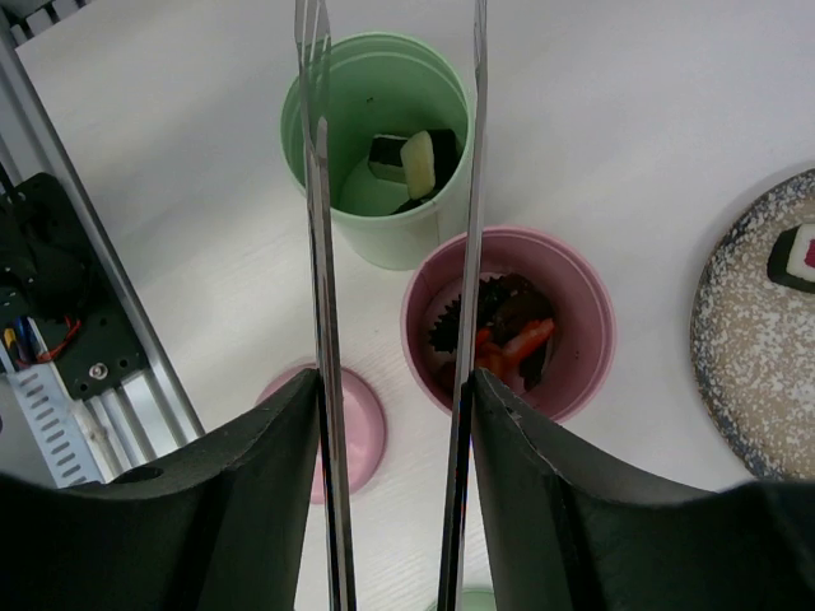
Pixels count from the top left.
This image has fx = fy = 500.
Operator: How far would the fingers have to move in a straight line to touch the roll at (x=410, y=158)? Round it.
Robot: about 23 cm
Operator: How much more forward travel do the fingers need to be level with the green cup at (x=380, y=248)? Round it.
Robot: about 16 cm
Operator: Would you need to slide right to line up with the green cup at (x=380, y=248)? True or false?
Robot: false
